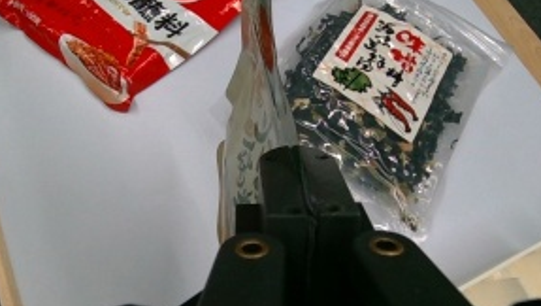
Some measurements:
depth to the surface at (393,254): 7.0 centimeters
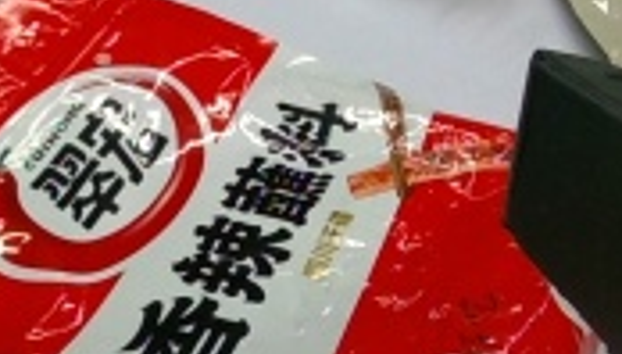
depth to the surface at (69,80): 24.1 centimeters
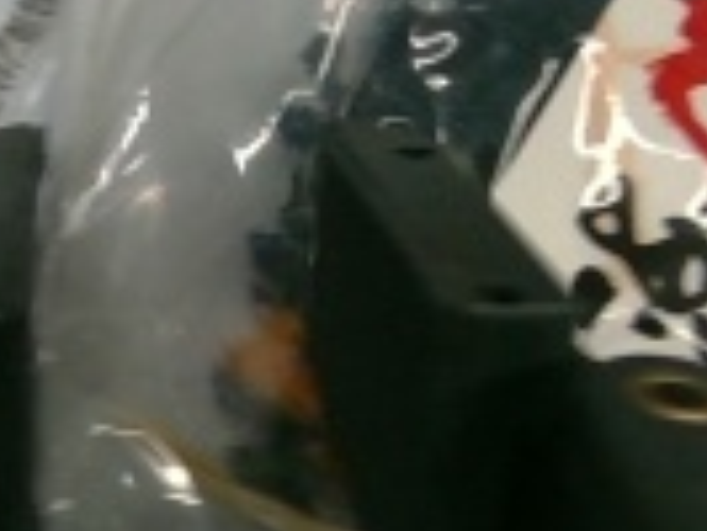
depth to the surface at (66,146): 10.0 centimeters
